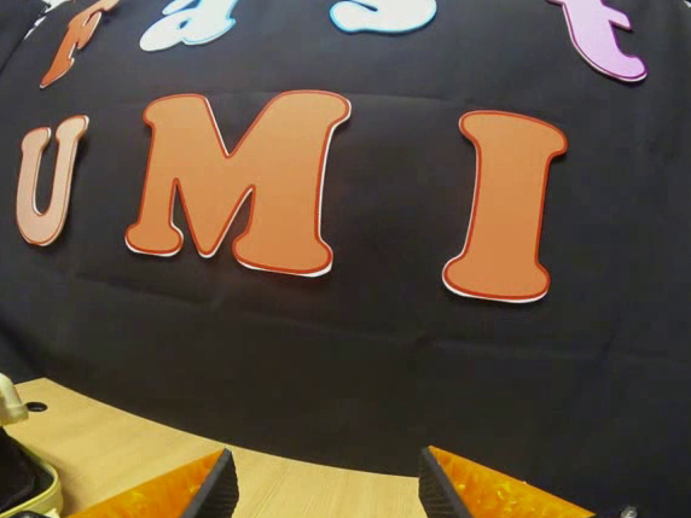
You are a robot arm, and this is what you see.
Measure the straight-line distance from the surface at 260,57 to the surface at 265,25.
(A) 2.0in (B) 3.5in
(B) 3.5in

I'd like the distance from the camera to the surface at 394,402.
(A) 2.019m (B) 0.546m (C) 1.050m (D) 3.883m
(B) 0.546m

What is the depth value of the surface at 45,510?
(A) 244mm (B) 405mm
(A) 244mm

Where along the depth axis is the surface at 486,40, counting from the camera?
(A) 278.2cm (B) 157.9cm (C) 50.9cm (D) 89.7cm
(C) 50.9cm

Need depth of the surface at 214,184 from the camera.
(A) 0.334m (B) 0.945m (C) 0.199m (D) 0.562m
(D) 0.562m

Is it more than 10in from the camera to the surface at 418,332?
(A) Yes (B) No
(A) Yes

